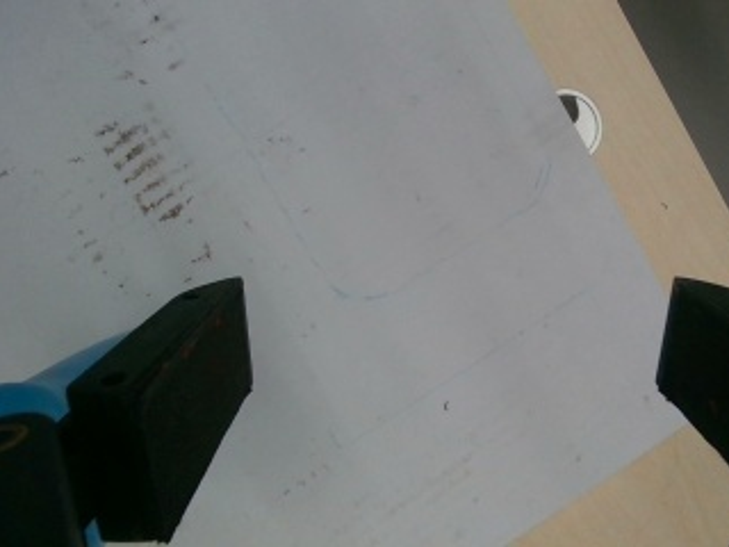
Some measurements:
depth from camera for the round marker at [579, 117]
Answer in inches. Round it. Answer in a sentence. Measured from the camera, the round marker at [579, 117] is 14 inches away.
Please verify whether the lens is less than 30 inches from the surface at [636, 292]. Yes
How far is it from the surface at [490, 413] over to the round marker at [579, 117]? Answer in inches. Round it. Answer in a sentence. A string stretched from the surface at [490, 413] to the round marker at [579, 117] would measure 9 inches.
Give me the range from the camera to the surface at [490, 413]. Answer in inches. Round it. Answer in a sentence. Seen from the camera, the surface at [490, 413] lies at a depth of 13 inches.
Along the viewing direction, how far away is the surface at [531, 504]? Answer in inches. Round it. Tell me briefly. The surface at [531, 504] is at a depth of 14 inches.
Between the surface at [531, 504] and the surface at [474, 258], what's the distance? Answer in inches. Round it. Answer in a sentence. In the real scene, the surface at [531, 504] and the surface at [474, 258] are separated by 7 inches, point to point.
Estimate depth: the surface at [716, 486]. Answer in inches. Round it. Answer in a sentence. The camera's distance to the surface at [716, 486] comes out to 14 inches.
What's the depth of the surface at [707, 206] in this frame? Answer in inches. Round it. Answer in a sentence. The camera is separated from the surface at [707, 206] by 15 inches.
